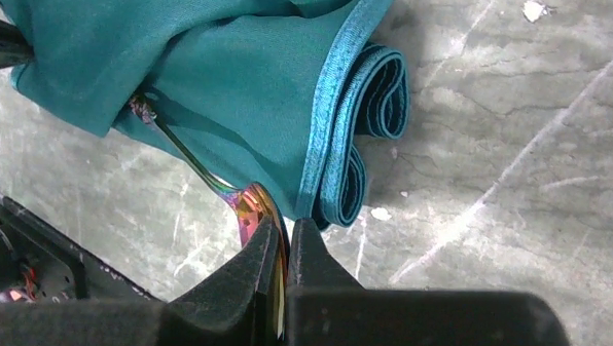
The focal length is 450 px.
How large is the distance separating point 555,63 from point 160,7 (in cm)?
15.4

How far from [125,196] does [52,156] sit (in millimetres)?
84

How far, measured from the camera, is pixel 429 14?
15.5 centimetres

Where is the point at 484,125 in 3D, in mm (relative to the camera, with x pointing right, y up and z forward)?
(63, 17, 156)

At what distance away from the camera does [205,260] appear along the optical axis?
268 mm

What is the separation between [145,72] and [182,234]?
10.7 cm

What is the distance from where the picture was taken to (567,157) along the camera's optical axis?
0.476ft

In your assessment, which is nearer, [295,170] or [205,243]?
[295,170]

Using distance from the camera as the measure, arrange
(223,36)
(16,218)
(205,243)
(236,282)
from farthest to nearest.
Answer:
1. (16,218)
2. (205,243)
3. (223,36)
4. (236,282)

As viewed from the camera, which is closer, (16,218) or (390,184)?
(390,184)

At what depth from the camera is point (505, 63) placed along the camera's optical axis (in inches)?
5.76

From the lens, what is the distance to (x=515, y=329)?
0.104 ft

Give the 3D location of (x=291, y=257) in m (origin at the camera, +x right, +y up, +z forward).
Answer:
(-0.004, -0.020, 0.107)

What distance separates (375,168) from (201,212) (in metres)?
0.12

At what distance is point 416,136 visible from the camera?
0.562 feet

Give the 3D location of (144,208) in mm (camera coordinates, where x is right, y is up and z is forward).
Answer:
(-104, -23, 286)

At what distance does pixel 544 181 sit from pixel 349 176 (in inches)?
2.68

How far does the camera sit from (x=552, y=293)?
16.2cm

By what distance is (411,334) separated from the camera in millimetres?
32

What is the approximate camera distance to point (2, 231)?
1.249 feet

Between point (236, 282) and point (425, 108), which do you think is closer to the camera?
point (236, 282)

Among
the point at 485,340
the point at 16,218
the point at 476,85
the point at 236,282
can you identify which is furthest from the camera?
the point at 16,218

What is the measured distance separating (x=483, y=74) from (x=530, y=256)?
2.69 inches
